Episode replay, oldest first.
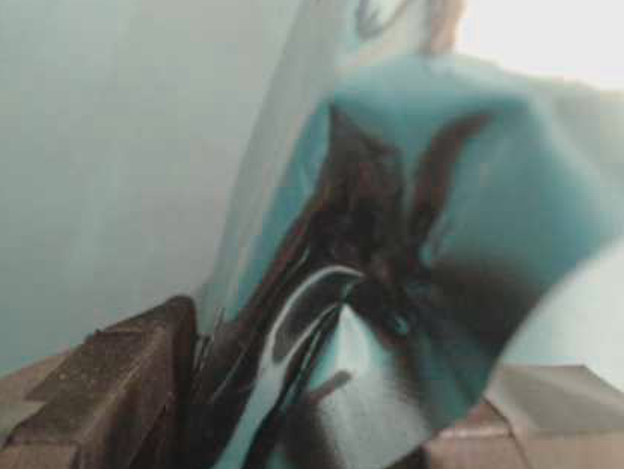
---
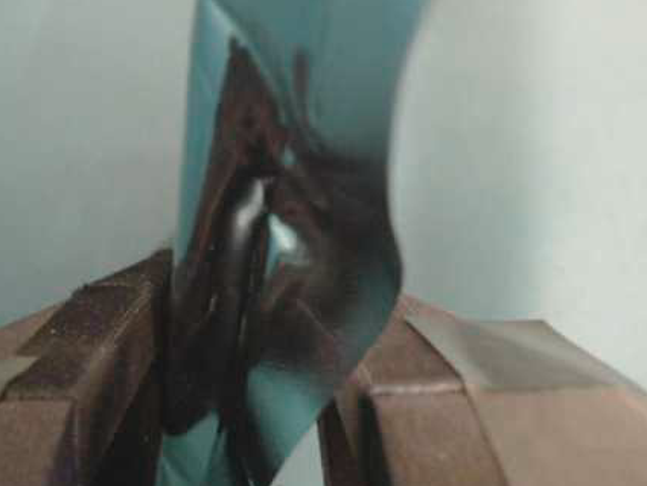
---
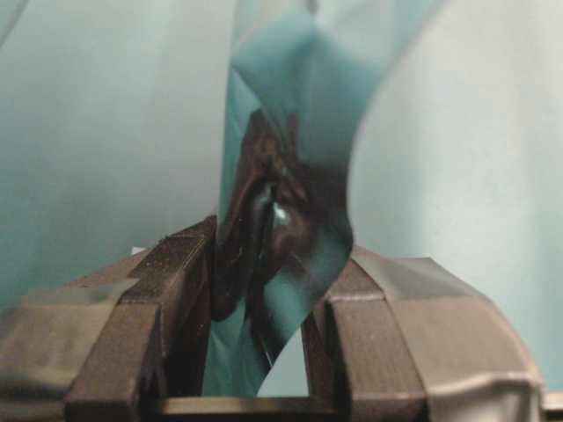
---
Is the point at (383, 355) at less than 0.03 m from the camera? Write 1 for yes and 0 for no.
0
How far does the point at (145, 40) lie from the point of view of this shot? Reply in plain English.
The camera is 0.189 m from the point at (145, 40).
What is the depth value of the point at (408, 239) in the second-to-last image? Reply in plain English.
I'd estimate 0.184 m.
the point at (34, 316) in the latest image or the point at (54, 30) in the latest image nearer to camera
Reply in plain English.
The point at (34, 316) in the latest image is closest.
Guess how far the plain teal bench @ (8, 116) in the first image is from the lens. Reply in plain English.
Looks like 0.178 m.
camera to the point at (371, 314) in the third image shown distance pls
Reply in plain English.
Close to 0.076 m.
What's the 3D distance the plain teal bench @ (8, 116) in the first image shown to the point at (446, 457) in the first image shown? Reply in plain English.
That's roughly 0.127 m.
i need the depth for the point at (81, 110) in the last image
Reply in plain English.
Roughly 0.175 m from the viewpoint.
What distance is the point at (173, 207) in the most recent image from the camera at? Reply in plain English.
The depth is 0.165 m.
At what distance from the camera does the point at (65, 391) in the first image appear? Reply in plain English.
About 0.093 m from the camera.
